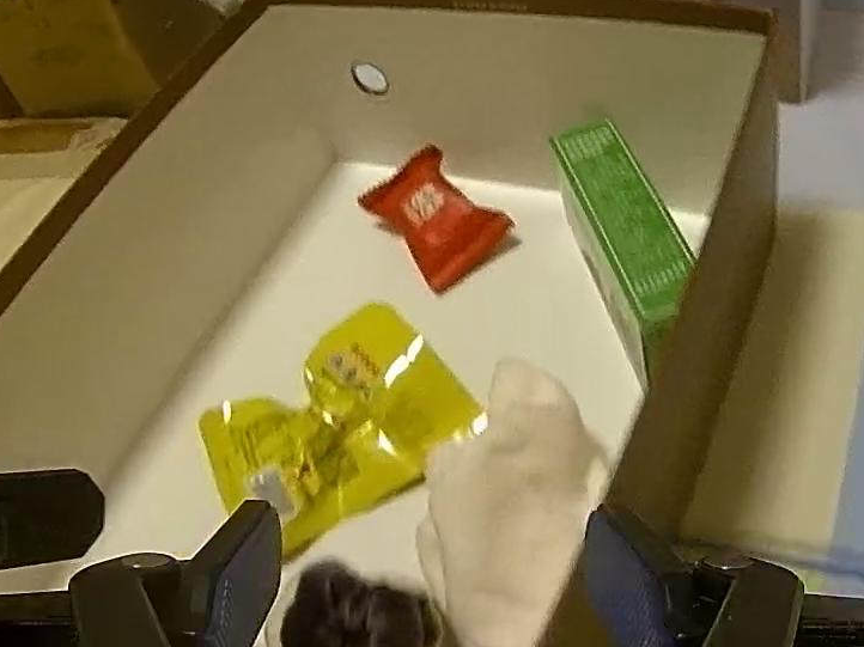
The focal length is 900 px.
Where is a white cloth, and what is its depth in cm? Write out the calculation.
Position in the image: (510, 492)
Edge pixels: (448, 621), (563, 387)
Span in the image = sqrt((563 - 448)**2 + (621 - 387)**2) = 261 px
Actual span ~ 8.7 cm
Distance = focal length * actual span / span in the image = 900 * 8.7 / 261 = 30.0 cm
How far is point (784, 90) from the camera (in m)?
0.425
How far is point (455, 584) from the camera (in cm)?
28.1
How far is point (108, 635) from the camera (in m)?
0.078
